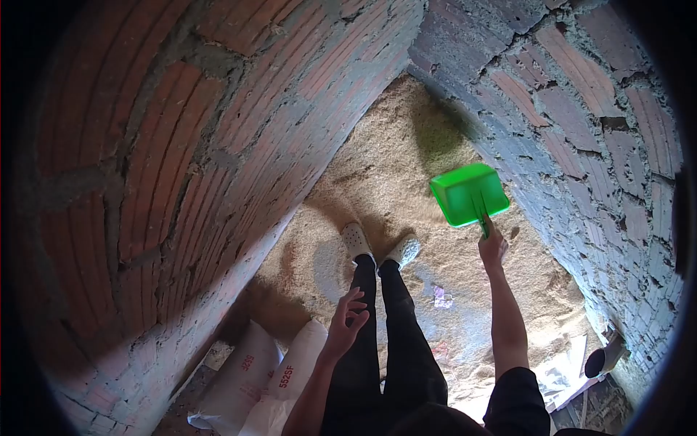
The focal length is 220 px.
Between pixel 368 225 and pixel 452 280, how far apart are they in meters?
0.61

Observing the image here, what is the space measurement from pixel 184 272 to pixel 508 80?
0.69 metres

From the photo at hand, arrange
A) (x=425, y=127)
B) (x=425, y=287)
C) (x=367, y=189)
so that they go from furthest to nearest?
(x=425, y=287)
(x=367, y=189)
(x=425, y=127)

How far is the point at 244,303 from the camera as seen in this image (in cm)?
143.0

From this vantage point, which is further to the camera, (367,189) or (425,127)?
(367,189)

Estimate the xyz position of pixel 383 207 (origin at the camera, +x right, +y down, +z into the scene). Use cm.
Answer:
(15.8, -7.5, 104.6)

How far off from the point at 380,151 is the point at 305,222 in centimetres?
54.9

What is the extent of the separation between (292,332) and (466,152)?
1.53 metres

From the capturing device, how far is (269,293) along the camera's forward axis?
4.510ft

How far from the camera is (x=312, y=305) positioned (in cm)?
133.8

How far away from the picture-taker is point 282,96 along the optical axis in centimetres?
20.5

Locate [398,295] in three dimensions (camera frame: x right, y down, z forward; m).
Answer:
(0.197, 0.290, 0.852)

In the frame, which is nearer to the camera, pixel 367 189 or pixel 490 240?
pixel 490 240

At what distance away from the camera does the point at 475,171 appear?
24.45 inches

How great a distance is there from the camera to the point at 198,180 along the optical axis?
17.8cm

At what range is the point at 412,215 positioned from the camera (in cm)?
104.6

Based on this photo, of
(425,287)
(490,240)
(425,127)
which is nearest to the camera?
(490,240)

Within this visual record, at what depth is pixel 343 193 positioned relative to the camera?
0.98m

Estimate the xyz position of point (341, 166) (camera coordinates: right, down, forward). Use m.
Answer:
(-0.033, -0.220, 0.855)

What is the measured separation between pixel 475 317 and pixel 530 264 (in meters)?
0.52

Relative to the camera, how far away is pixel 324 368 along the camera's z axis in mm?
403

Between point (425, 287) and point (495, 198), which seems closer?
point (495, 198)

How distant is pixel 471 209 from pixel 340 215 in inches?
25.30
